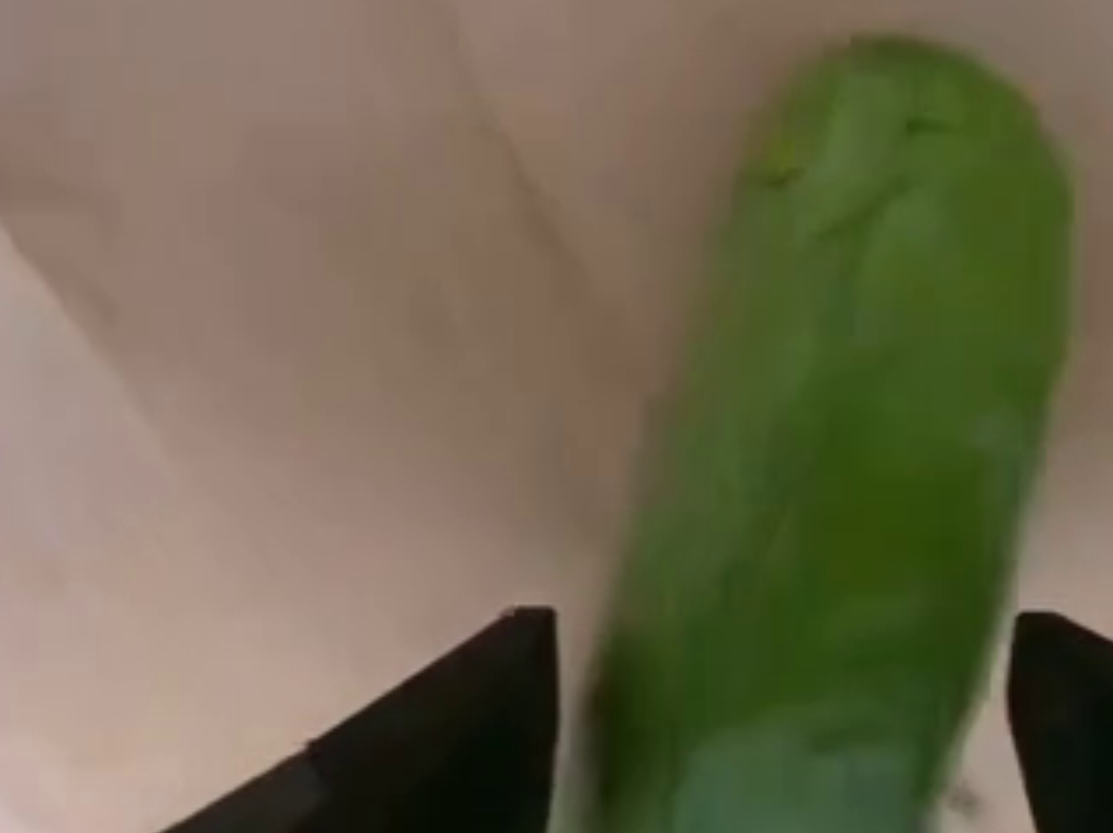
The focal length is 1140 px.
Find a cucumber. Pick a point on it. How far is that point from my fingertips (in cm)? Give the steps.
Where the fingertips would meet: at (797, 671), depth ≈ 11.0 cm
Cucumber: at (810, 589), depth ≈ 9.1 cm
Ahead = object depth - fingertip depth = 9.1 - 11.0 = -1.9 cm
Right of the fingertips ≈ -0.1 cm
Down from the fingertips ≈ -1.0 cm
Distance = sqrt(ahead^2 + right^2 + down^2) = sqrt((-1.9)^2 + (-0.1)^2 + (-1.0)^2) = 2.1 cm
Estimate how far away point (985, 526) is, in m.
0.09
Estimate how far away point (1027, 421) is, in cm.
9.5
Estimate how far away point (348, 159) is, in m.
0.10
